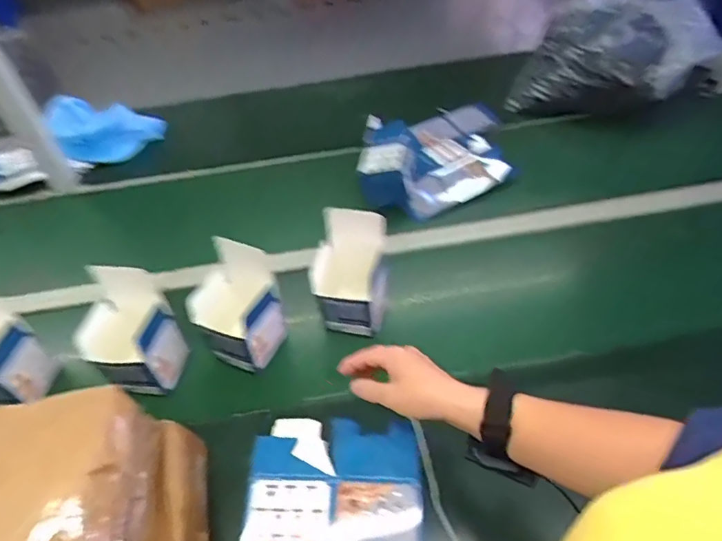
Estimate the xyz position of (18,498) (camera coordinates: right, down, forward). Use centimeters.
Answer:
(-28.9, 19.3, 41.5)

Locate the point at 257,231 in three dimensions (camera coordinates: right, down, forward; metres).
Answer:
(-0.221, -0.083, 1.062)

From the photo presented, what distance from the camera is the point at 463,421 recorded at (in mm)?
454

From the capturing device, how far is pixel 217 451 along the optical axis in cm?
69.2

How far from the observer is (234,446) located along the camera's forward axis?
0.699m

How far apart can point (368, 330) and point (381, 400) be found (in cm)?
25.9

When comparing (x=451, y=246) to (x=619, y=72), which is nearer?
(x=451, y=246)

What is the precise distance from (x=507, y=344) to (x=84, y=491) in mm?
748

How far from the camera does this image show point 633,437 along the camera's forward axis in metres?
0.411

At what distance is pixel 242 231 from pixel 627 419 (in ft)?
2.702

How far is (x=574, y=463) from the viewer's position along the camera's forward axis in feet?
1.366

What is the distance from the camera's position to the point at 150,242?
106.6 centimetres

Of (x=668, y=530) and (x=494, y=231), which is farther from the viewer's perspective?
(x=494, y=231)

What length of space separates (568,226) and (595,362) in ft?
0.837

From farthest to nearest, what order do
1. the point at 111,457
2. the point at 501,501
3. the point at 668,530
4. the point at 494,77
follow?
1. the point at 494,77
2. the point at 501,501
3. the point at 111,457
4. the point at 668,530

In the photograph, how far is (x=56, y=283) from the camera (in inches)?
41.57

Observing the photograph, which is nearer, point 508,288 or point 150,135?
point 508,288

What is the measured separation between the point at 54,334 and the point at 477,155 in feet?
2.671

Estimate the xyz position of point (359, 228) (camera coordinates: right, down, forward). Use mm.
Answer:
(-3, -58, 695)

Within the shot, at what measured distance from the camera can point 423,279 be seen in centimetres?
92.2

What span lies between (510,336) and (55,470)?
0.765m

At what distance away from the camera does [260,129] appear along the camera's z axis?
1.215 metres

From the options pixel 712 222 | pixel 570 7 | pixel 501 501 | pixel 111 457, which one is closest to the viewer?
pixel 111 457
